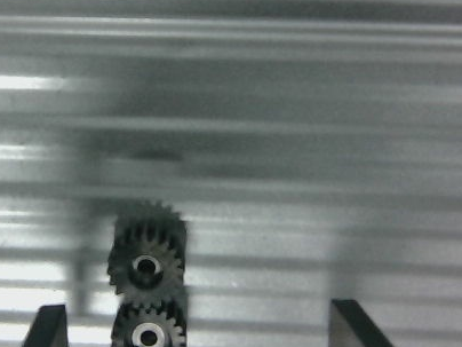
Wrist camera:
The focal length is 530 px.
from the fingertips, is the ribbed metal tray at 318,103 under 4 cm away No
